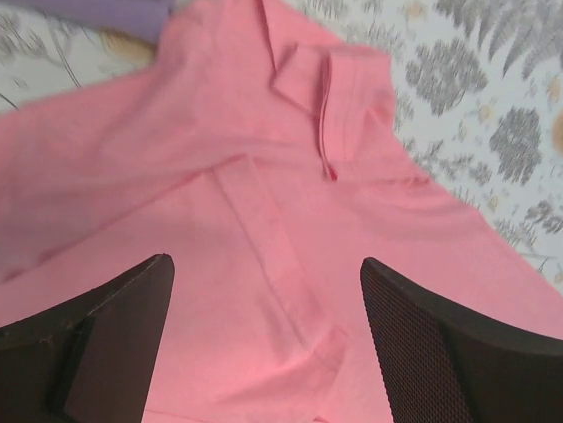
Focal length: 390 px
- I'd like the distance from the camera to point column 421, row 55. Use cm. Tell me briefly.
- The camera is 28.9 centimetres from point column 421, row 55.
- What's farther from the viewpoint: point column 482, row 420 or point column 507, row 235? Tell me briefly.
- Point column 507, row 235, by depth.
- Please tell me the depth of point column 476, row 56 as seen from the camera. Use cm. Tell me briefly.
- Looks like 30.6 centimetres.
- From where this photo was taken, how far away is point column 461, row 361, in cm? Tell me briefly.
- Estimated at 7.3 centimetres.
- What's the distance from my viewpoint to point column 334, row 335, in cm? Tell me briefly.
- It's roughly 27.9 centimetres from the lens.
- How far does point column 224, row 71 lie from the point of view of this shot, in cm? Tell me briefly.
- Close to 23.9 centimetres.
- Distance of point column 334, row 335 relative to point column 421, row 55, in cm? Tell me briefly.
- Roughly 21.2 centimetres in a straight line.
